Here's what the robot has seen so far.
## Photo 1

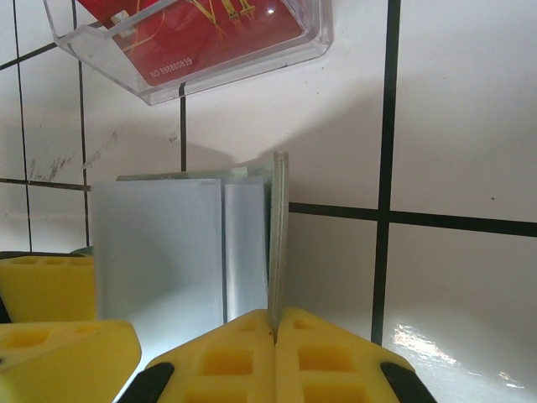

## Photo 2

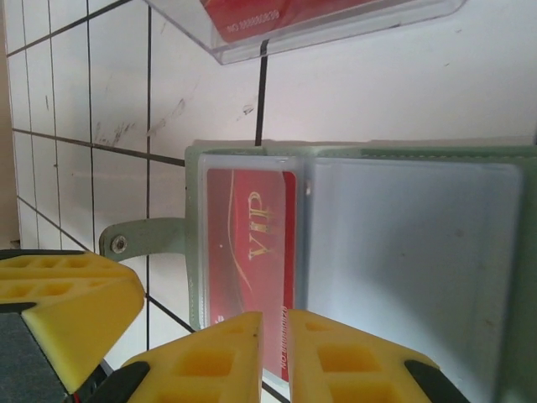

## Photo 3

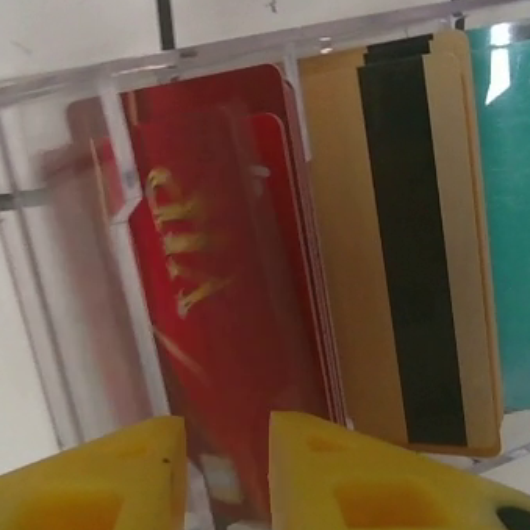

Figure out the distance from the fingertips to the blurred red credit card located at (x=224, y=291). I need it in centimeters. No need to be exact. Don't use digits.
Three centimetres.
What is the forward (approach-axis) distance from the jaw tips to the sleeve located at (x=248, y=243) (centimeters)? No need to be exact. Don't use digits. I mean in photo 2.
Five centimetres.
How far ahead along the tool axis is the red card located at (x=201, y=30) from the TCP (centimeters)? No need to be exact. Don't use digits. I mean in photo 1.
Seven centimetres.
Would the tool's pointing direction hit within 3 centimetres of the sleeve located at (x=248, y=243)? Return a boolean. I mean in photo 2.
True
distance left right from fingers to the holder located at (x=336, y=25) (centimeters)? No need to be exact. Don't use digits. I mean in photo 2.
Right two centimetres.
